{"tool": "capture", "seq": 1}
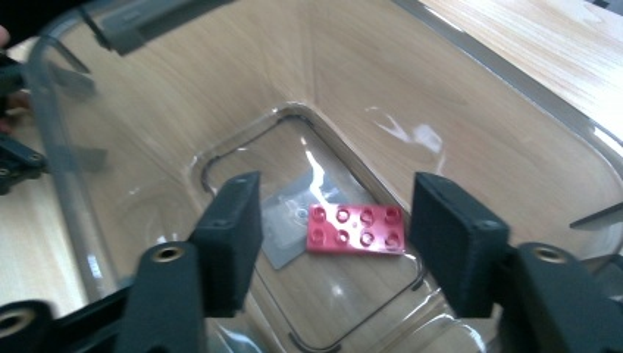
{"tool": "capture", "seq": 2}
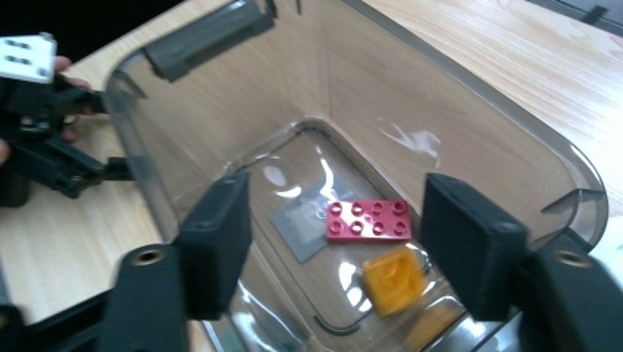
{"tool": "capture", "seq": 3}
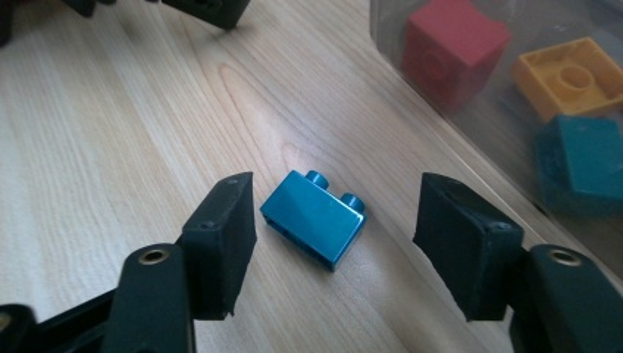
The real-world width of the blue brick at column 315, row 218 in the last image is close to 20 millimeters.
